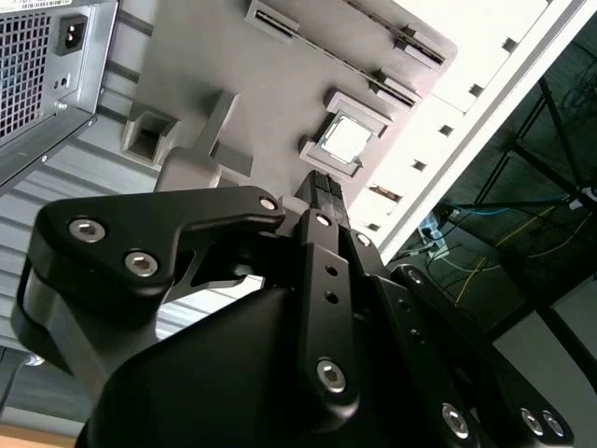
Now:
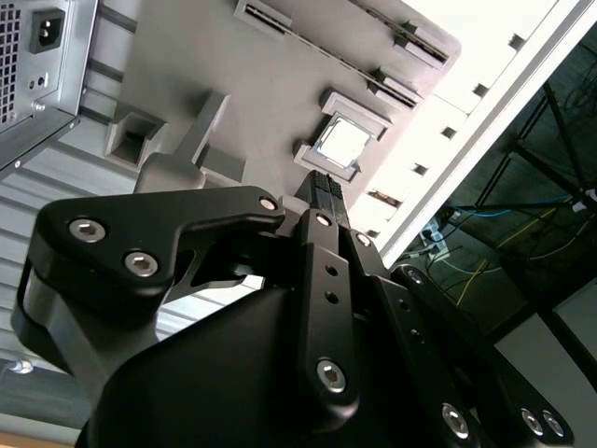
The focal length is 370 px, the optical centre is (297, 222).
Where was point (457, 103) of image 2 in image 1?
[454, 102]
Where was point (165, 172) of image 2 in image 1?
[187, 164]
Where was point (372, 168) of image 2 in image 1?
[373, 164]
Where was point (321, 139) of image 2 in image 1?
[325, 136]
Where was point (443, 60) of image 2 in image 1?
[440, 62]
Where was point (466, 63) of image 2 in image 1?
[463, 64]
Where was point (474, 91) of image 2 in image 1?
[470, 91]
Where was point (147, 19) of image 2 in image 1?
[163, 23]
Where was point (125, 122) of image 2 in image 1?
[141, 120]
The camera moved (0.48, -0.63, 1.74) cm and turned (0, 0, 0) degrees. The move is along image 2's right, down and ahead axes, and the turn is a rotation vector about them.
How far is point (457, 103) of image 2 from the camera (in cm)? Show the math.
Same point in image 1: (454, 102)
Lens distortion: small
Without the rotation = (454, 102) rotated by (0, 0, 0) degrees = (454, 102)
Shift in x = 454 - 457 = -3 px, too small to triangulate
Depth ≈ 30.5 cm
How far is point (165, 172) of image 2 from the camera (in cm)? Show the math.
Same point in image 1: (187, 164)
Lens distortion: small
Without the rotation = (187, 164) rotated by (0, 0, 0) degrees = (187, 164)
Shift in x = 187 - 165 = 22 px
Pixels from centre = 187 - 297 = -110 px
Depth = (focal length × move right - pixels from centre × move ahead) / shift = (370 × 0.48 - (-110) × 1.74) / 22 = (177.6 - (-191.4)) / 22 = 369 / 22 = 16.8 cm
